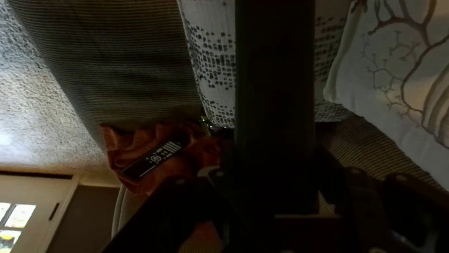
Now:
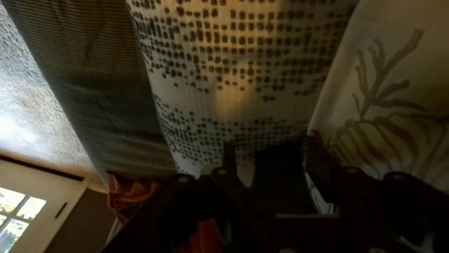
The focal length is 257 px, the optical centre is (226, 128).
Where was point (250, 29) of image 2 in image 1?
out of view
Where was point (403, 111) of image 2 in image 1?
out of view
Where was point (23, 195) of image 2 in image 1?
[8, 204]
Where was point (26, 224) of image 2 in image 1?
[18, 232]
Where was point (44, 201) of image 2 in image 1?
[33, 206]
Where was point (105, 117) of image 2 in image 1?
[89, 41]
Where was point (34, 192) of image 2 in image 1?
[20, 199]
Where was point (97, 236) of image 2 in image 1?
[99, 230]
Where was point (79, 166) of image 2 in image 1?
[65, 162]
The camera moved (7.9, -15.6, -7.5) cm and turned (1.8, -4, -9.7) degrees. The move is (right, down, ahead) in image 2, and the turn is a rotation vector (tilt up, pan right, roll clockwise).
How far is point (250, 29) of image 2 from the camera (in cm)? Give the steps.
Match in image 1: out of view, so can't triangulate
Estimated depth ≈ 18.9 cm
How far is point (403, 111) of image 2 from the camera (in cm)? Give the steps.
Match in image 1: out of view, so can't triangulate
Estimated depth ≈ 16.3 cm
